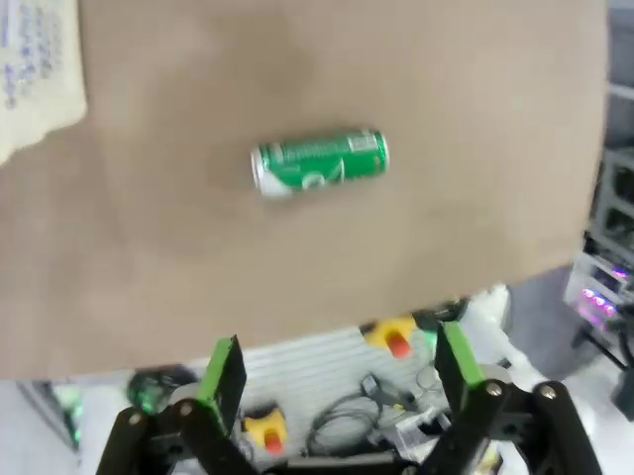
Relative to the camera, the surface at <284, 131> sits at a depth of 36.2 cm.
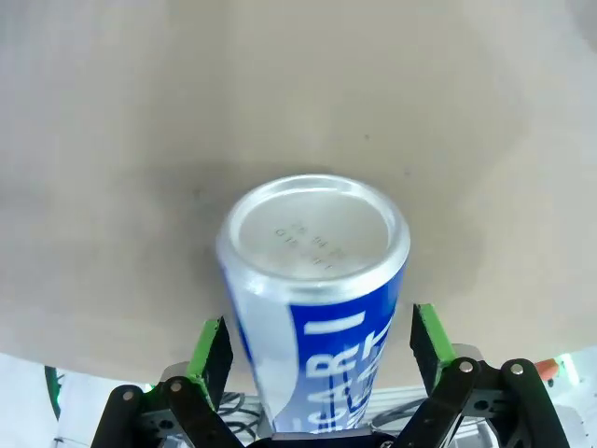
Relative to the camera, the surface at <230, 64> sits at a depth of 8.7 cm.
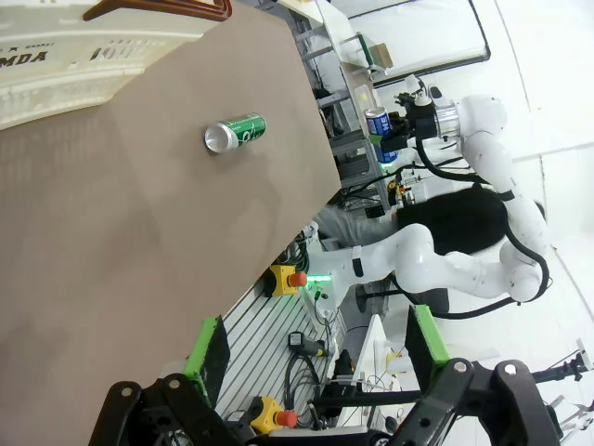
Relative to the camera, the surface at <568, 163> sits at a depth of 319.9 cm.
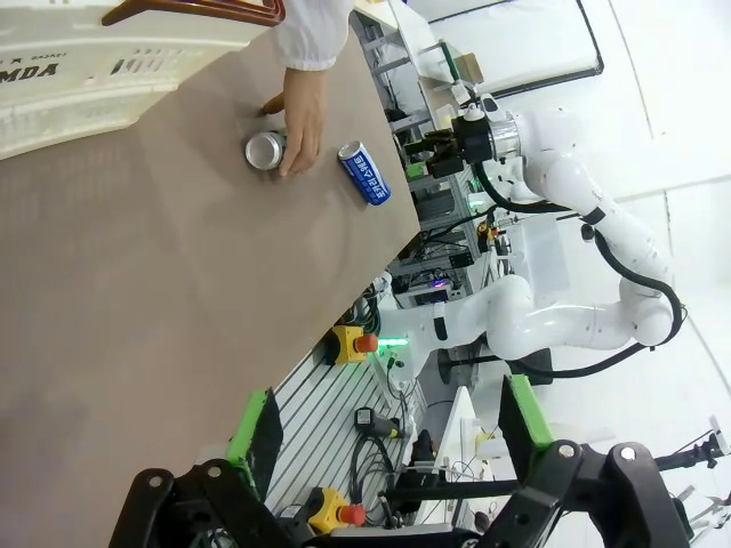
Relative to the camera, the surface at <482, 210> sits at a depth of 248.5 cm.
